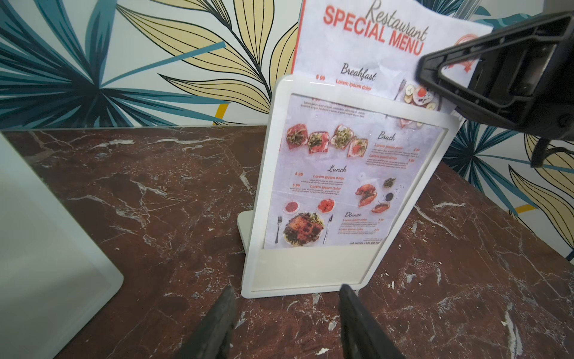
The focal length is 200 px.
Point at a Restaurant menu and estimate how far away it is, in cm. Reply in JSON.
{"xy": [351, 160], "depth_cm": 16.9}
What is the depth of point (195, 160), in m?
0.357
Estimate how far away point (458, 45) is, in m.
0.139
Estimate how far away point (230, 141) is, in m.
0.418
